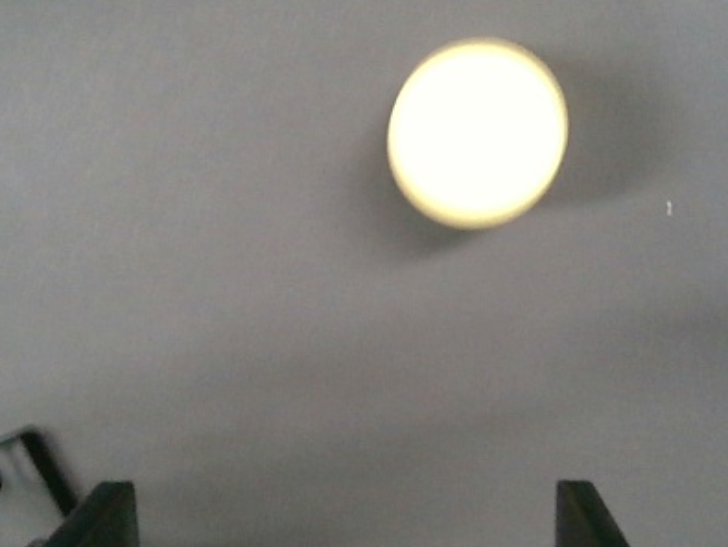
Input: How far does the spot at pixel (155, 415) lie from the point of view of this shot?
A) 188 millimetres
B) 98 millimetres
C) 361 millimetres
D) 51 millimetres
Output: C
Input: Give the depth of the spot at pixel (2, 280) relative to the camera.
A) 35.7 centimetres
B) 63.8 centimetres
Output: A
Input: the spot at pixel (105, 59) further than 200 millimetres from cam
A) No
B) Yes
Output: B
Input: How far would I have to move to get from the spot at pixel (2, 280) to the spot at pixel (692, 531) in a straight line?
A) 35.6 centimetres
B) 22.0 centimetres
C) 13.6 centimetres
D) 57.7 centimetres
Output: A
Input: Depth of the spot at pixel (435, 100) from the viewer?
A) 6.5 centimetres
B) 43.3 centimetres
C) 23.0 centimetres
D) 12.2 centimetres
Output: C
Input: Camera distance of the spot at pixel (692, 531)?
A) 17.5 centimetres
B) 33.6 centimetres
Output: B
